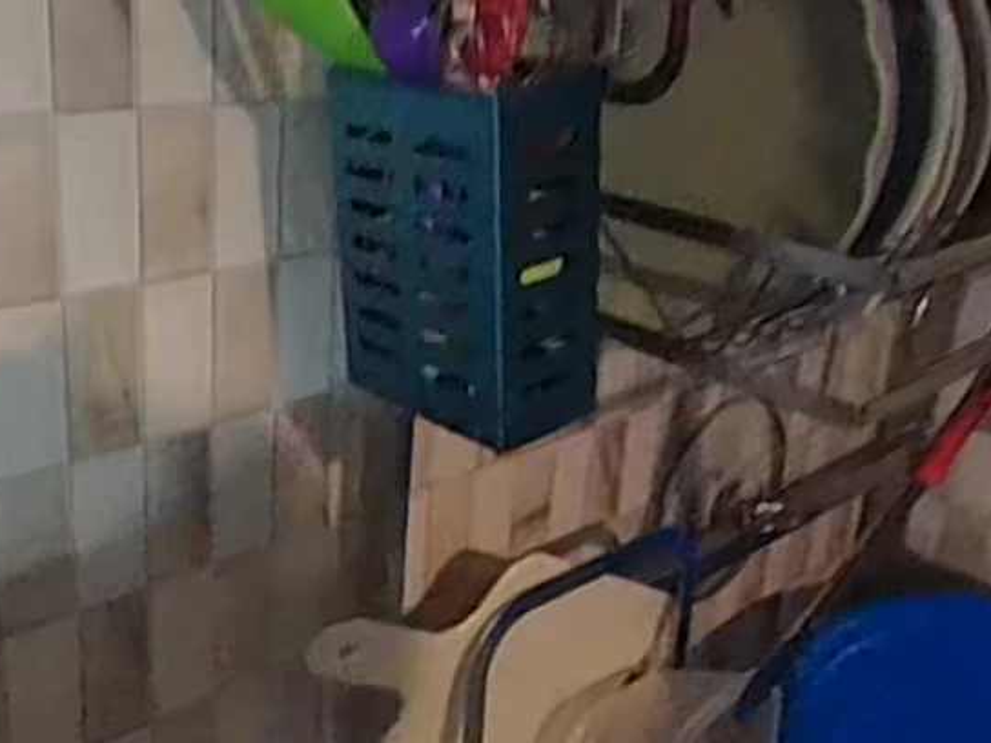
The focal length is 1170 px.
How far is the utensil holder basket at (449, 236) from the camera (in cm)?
42.7
